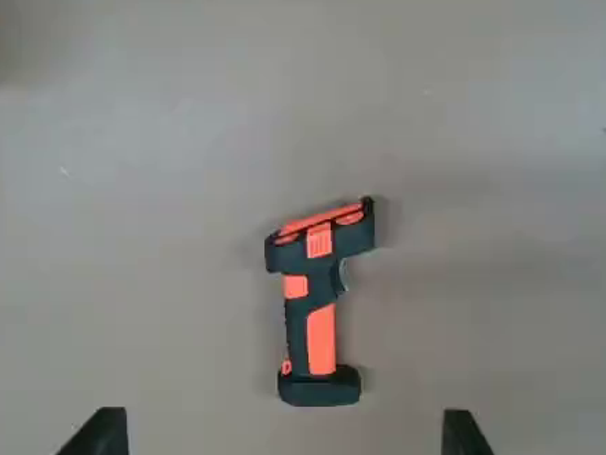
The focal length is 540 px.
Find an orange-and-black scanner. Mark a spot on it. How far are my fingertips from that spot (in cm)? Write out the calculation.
Where the fingertips would meet: pixel (288, 417), depth ≈ 15.6 cm
Orange-and-black scanner: pixel (316, 305), depth ≈ 47.7 cm
Forward = object depth - fingertip depth = 47.7 - 15.6 = 32.1 cm
Right of the fingertips ≈ 0.8 cm
Down from the fingertips ≈ 0.4 cm
Straight-line distance = sqrt(forward^2 + right^2 + down^2) = sqrt(32.1^2 + 0.8^2 + 0.4^2) = 32.1 cm
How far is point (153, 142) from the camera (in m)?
0.50
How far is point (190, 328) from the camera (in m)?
0.52
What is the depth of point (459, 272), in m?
0.51
